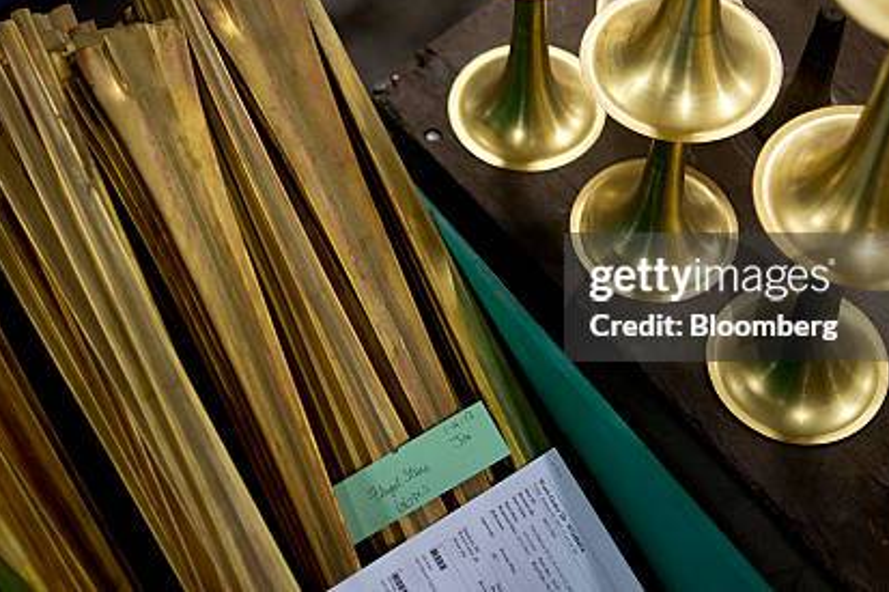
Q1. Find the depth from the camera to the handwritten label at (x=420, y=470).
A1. The distance between the lens and the handwritten label at (x=420, y=470) is 1.23 m.

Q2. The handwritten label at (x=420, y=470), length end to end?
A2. The real-world length of the handwritten label at (x=420, y=470) comes to approximately 0.11 m.

